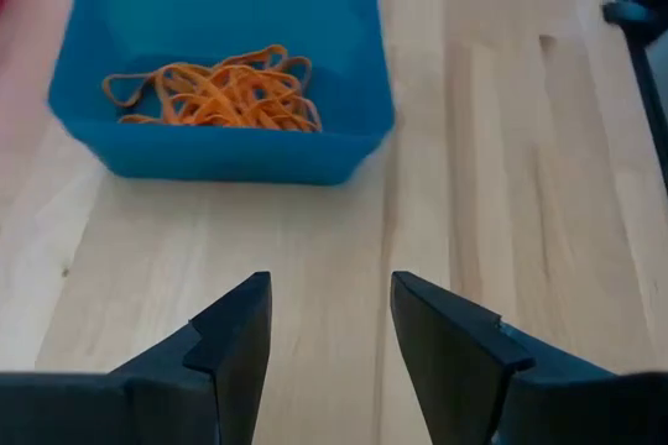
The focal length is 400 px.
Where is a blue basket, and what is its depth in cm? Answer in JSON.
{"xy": [131, 36], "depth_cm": 28.4}
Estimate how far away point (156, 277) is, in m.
0.240
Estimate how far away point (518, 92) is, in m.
0.338
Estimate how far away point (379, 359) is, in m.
0.237
